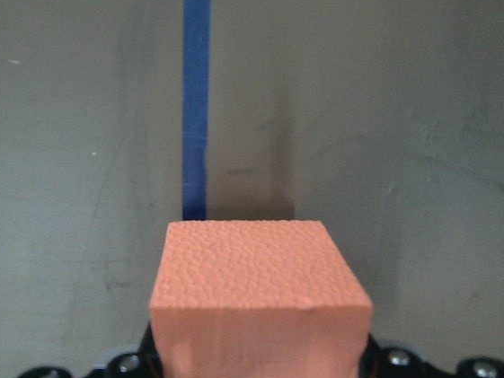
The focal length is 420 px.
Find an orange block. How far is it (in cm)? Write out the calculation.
Location: (259, 301)
Endpoints: (151, 301), (370, 301)
Span in the image = 370 - 151 = 219 px
Actual span ≈ 5.7 cm
Depth = focal length · actual span / span in the image = 420 · 5.7 / 219 = 10.9 cm
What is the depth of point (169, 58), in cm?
15.6
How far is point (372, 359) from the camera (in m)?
0.11
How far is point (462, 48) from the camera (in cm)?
15.7
